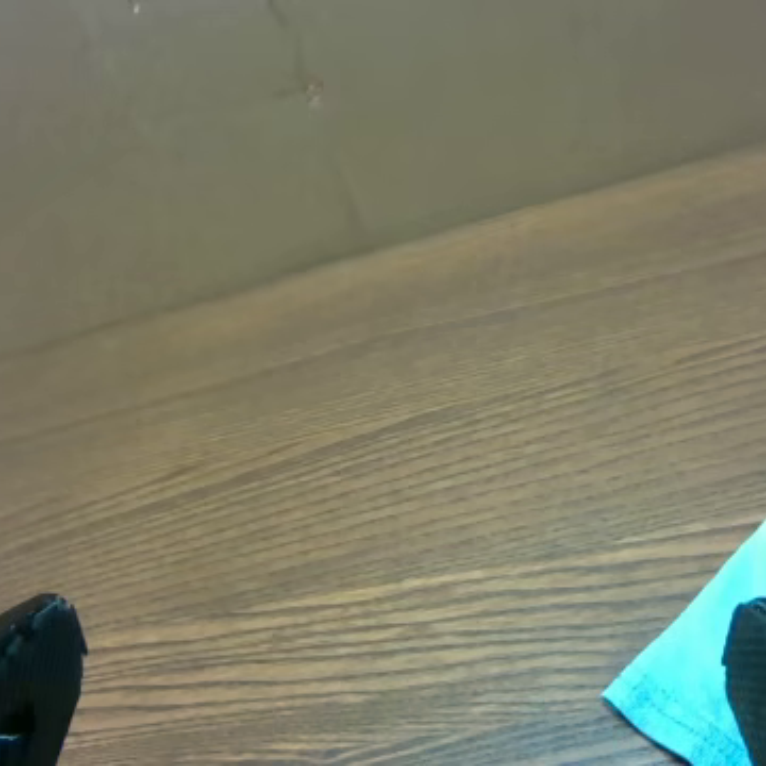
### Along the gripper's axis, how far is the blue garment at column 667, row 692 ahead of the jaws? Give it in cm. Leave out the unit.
9.7

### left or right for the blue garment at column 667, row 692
right

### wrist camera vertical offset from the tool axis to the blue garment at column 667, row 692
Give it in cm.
down: 12.2

